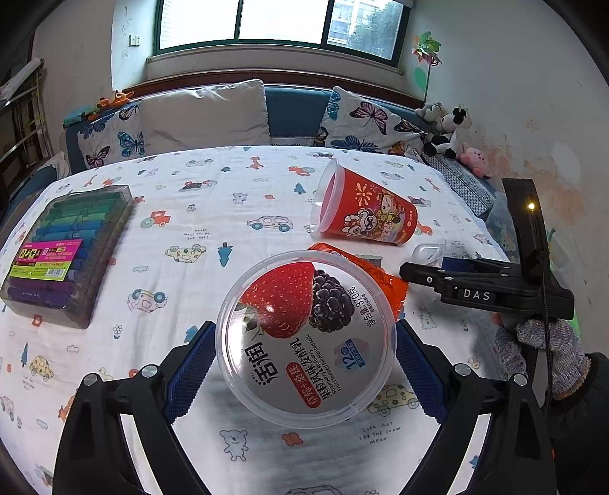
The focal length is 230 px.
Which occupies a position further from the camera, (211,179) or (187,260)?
(211,179)

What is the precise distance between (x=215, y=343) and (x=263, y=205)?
23.4 cm

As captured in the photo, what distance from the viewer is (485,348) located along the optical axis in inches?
7.72

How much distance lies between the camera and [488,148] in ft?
2.953

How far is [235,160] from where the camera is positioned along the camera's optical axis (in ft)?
1.278

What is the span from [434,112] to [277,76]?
0.961 metres

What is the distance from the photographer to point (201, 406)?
0.460 ft

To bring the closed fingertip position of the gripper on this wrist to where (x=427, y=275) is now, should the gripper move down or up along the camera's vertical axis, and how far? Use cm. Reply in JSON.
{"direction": "up", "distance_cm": 2.0}

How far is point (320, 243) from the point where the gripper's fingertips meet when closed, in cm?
14.7

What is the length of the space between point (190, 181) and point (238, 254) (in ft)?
0.599

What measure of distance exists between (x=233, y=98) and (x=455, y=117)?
1165mm

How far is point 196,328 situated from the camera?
185mm

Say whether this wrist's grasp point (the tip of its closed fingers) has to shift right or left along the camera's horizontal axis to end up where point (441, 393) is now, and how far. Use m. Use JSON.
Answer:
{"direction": "right", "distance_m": 0.048}

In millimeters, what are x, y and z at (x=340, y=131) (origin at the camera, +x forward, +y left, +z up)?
(997, -175, 614)

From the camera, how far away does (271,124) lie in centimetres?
99.9

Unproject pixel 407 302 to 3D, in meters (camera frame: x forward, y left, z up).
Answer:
(0.230, -0.110, -0.046)

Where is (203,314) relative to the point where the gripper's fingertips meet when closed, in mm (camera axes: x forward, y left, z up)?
(65, 91, -15)

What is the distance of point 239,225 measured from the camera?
275 millimetres

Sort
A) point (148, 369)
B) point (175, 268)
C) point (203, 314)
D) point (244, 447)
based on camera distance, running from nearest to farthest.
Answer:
1. point (148, 369)
2. point (244, 447)
3. point (203, 314)
4. point (175, 268)

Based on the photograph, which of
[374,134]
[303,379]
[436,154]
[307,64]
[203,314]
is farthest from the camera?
[307,64]

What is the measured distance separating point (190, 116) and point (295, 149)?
690 millimetres

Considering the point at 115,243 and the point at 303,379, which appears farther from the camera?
the point at 115,243

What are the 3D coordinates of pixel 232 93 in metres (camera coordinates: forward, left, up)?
(0.804, 0.311, 0.722)

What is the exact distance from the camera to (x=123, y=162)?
1.221ft

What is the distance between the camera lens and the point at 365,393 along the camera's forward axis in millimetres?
93

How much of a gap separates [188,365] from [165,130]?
3.538ft

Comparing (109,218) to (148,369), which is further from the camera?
(109,218)
